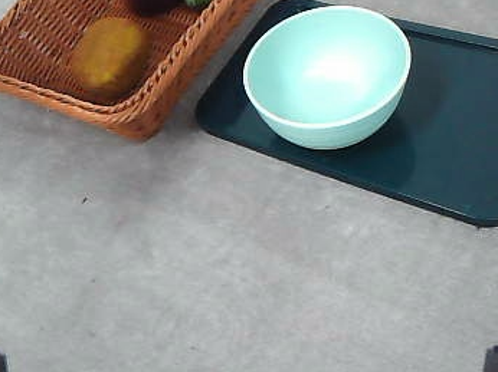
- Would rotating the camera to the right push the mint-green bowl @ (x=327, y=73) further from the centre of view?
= no
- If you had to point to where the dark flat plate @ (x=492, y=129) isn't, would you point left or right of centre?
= left
